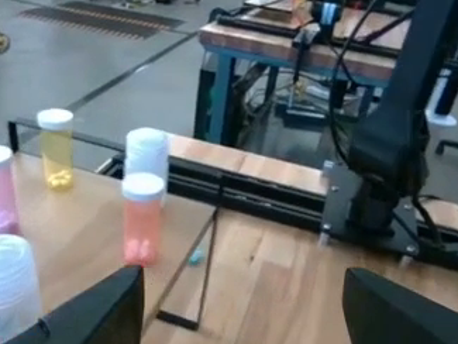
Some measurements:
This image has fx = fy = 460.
To widen the gap between the white cap at [141, 185] and the small bottle at [54, 119] by nudging only the small bottle at [54, 119], which side of the small bottle at [54, 119] do you touch, right or left, in the camera's view? Answer: right
Suppose a fan blew on the small bottle at [54, 119] from the side that faces the centre of the picture. Which way would it get pushed, left or right? Answer: left
If the gripper must avoid moving toward the white cap at [141, 185], should it shift left or right in the camera image? Answer: right
